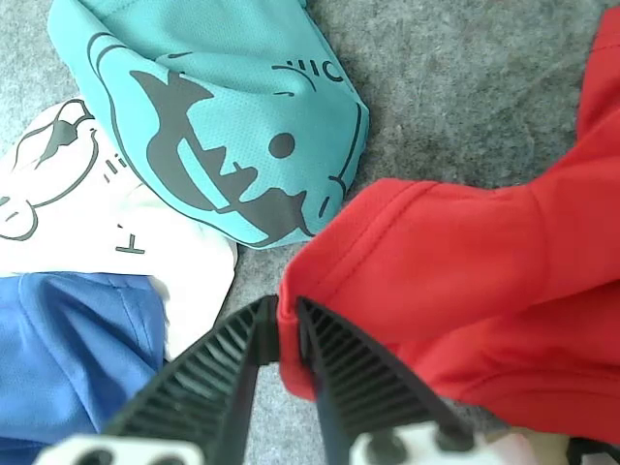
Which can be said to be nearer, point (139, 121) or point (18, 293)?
point (139, 121)

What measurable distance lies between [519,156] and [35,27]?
322 millimetres

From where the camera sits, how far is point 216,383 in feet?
0.31

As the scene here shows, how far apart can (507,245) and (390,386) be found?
0.09 meters

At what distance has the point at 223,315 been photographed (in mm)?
244

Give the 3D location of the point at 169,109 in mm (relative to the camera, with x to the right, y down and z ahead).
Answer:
(-51, -46, 162)

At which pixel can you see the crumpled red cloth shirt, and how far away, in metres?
(484, 280), 0.155 metres

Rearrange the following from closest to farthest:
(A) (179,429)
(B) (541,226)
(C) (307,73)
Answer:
(A) (179,429) → (B) (541,226) → (C) (307,73)

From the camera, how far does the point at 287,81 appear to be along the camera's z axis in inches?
6.83

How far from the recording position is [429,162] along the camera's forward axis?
212 millimetres

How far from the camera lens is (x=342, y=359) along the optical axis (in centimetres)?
10.0

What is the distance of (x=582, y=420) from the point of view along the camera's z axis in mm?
175

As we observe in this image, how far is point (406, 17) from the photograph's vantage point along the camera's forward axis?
21.8 cm

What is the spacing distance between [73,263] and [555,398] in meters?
0.24

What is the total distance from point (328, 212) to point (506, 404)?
10.9cm

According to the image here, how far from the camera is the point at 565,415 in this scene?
17.7 centimetres

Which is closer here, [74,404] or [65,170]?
[74,404]

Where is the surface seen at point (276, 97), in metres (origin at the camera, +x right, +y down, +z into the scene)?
(-0.012, -0.052, 0.167)
